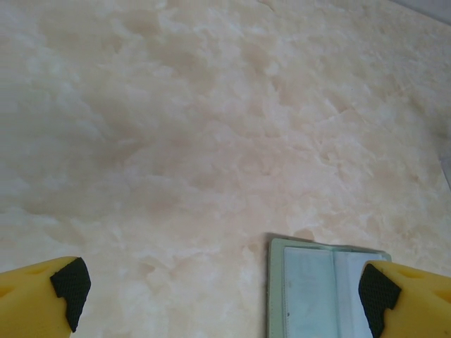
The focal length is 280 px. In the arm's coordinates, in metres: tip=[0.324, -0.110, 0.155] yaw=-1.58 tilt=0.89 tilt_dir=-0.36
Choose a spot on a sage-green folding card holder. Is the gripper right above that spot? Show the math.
Sage-green folding card holder: at (313, 301)
Going straight down, the gripper lands at: (151, 274)
Offset right in the picture: about 0.145 m
Offset up in the picture: about -0.021 m
Picture right, in the arm's axes = (cos(yaw), sin(yaw)) = (cos(-1.58), sin(-1.58)) = (-0.009, -1.000)
Picture up, in the arm's axes = (-sin(yaw), cos(yaw)) = (1.000, -0.009)
Move = offset right * picture right + offset up * picture up = 0.145 * (-0.009, -1.000) + (-0.021) * (1.000, -0.009) = (-0.022, -0.145) m
Goal = tip + move = (0.324, -0.110) + (-0.022, -0.145) = (0.302, -0.255) m
Distance to move = sqrt((-0.022)^2 + (-0.145)^2) = 0.147 m
Lined up (within 0.02 m)? 0.147 >= 0.02, so no
